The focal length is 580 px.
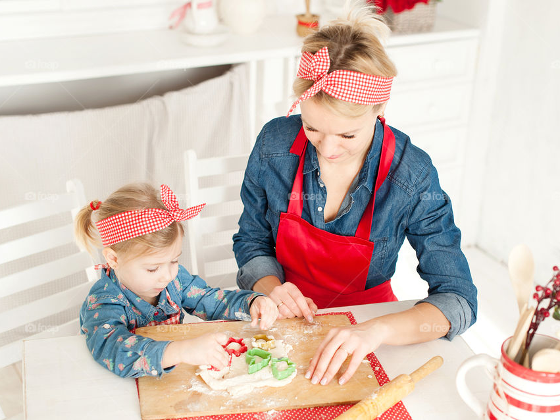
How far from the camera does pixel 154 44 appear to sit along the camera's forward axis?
2227 millimetres

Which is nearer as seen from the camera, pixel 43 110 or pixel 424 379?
pixel 424 379

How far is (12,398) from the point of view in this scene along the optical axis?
2.04m

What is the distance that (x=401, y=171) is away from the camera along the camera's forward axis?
1.32m

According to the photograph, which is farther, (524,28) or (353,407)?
(524,28)

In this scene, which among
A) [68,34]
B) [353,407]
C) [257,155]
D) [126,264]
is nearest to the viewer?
[353,407]

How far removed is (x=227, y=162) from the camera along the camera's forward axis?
1.75 meters

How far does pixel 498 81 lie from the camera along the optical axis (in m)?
2.73

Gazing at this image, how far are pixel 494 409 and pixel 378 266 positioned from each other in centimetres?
58

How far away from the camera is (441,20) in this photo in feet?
9.09

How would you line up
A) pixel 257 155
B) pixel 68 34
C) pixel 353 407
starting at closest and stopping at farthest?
pixel 353 407 → pixel 257 155 → pixel 68 34

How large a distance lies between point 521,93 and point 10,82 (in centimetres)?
210

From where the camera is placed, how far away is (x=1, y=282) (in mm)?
1495

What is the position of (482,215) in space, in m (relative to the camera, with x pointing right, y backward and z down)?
(1.06, -3.02, 0.03)

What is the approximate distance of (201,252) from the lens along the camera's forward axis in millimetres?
1814

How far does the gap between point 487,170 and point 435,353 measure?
1999mm

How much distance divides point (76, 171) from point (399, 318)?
4.90 ft

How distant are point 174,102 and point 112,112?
226 mm

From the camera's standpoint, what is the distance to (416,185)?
4.30 ft

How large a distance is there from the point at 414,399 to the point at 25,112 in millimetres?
1916

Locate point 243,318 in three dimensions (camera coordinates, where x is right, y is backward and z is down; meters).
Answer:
(-0.08, -1.21, 0.23)

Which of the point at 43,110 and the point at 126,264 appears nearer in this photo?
the point at 126,264

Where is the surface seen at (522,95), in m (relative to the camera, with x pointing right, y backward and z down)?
(1.10, -2.61, -0.52)
